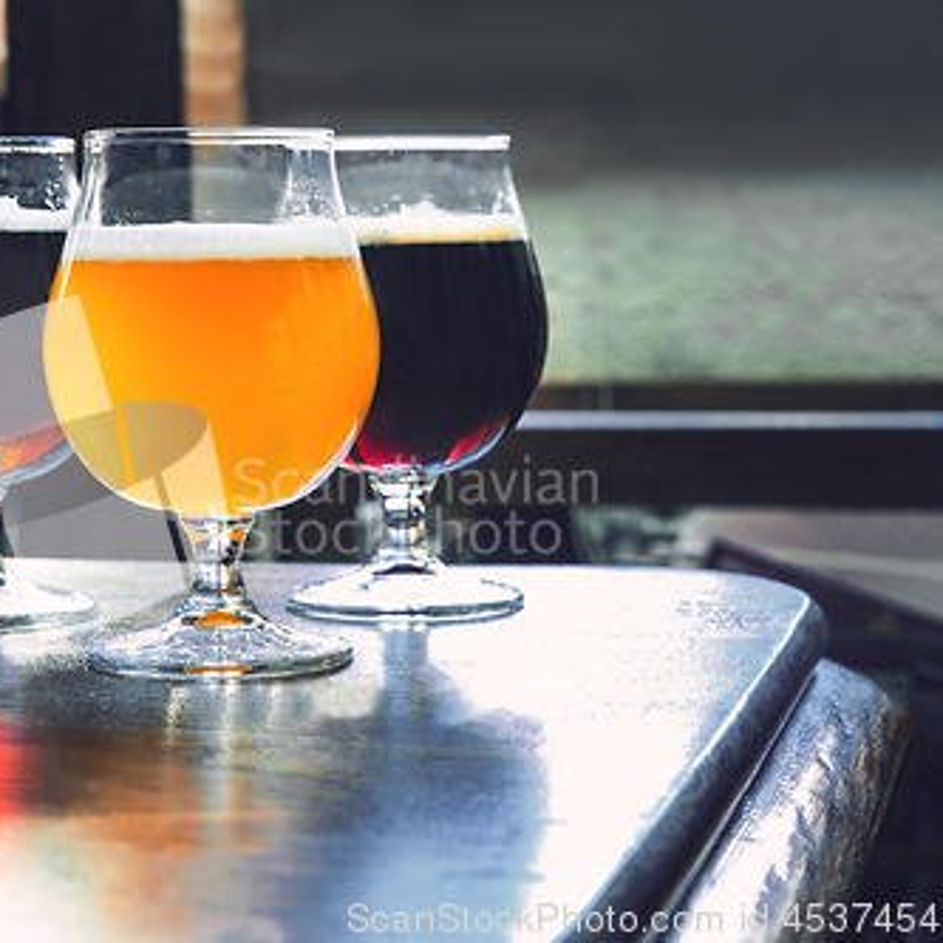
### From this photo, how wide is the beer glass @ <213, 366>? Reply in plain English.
I'd estimate 9.2 centimetres.

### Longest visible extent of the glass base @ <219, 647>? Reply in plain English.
Roughly 7.4 centimetres at its longest.

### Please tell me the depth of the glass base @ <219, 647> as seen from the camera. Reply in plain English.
Its depth is about 68.4 centimetres.

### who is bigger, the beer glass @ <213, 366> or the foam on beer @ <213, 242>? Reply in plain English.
The beer glass, in real size.

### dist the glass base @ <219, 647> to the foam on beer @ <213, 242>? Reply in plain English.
I get 11.3 centimetres.

